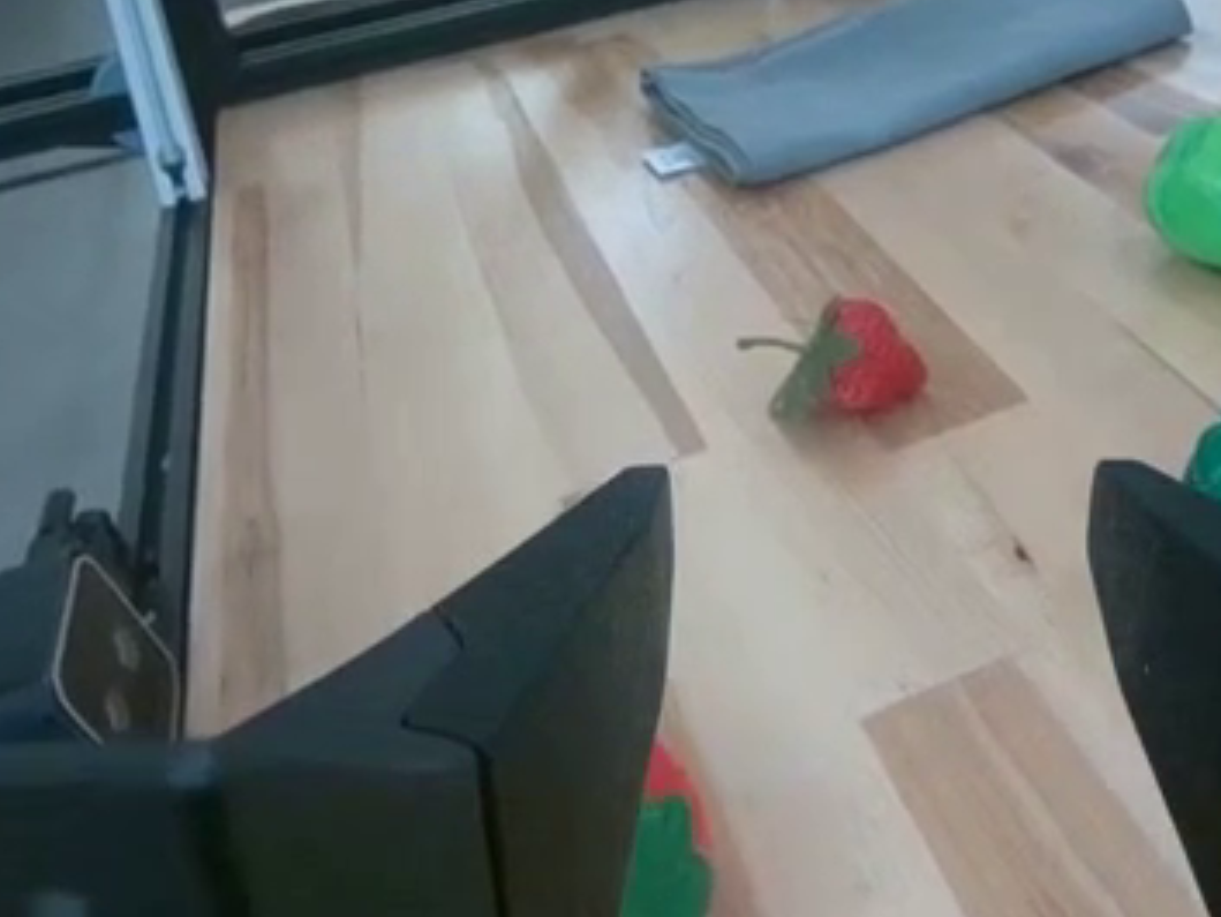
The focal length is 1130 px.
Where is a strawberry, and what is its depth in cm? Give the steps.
Pixel: (856, 375)
Opposite edges: (779, 390), (900, 337)
Size in the image = √((900 - 779)² + (390 - 337)²) = 132 px
Real size ≈ 3.9 cm
Distance from the camera = focal length · real size / size in the image = 1130 · 3.9 / 132 = 33.4 cm
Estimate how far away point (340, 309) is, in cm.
40.7
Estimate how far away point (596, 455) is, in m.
0.325
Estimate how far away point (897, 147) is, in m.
0.465
